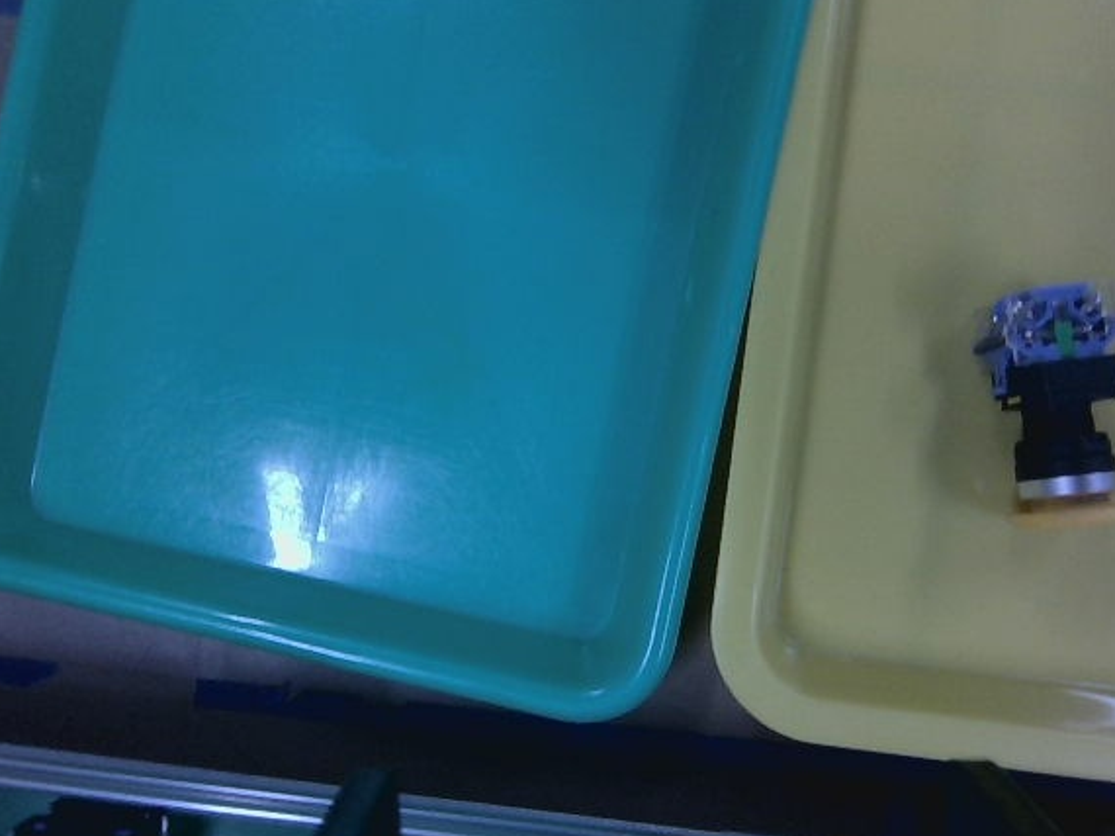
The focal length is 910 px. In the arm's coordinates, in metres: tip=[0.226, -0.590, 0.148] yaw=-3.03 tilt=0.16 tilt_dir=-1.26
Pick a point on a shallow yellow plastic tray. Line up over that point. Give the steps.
Shallow yellow plastic tray: at (992, 143)
Where the gripper would land: (651, 660)
Offset right in the image ≈ 0.119 m
Offset up in the image ≈ 0.167 m
Image right, in the arm's axes = (cos(yaw), sin(yaw)) = (cos(-3.03), sin(-3.03)) = (-0.994, -0.111)
Image up, in the arm's axes = (-sin(yaw), cos(yaw)) = (0.111, -0.994)
Move = offset right * image right + offset up * image up = 0.119 * (-0.994, -0.111) + 0.167 * (0.111, -0.994) = (-0.100, -0.179) m
Target = tip + move = (0.226, -0.590) + (-0.100, -0.179) = (0.126, -0.769) m
Length of the move = sqrt((-0.100)^2 + (-0.179)^2) = 0.205 m
Lined up already (within 0.02 m)? 0.205 >= 0.02, so no
